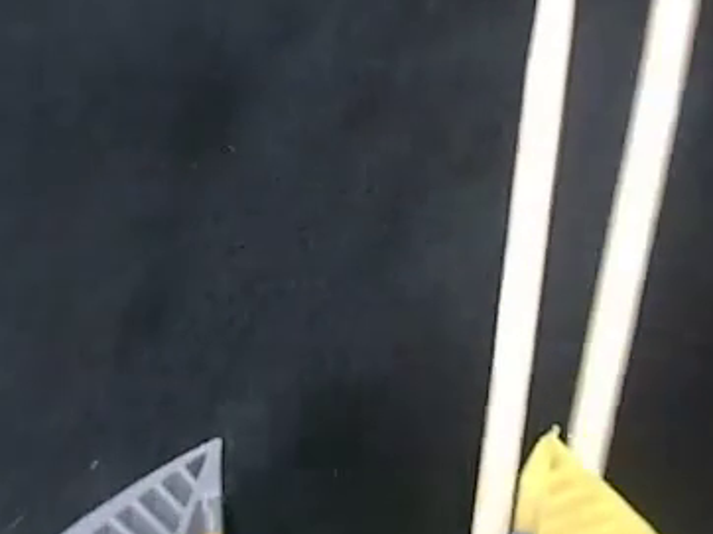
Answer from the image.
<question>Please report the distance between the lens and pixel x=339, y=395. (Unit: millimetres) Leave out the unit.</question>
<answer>148</answer>
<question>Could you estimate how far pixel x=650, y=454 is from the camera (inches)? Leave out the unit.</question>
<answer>5.9</answer>
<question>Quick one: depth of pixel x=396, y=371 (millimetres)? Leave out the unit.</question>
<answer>149</answer>
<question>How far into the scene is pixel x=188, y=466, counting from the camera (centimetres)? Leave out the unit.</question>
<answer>12.1</answer>
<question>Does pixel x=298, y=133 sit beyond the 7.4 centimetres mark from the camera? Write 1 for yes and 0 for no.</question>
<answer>1</answer>
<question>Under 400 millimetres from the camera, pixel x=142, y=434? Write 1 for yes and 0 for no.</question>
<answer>1</answer>
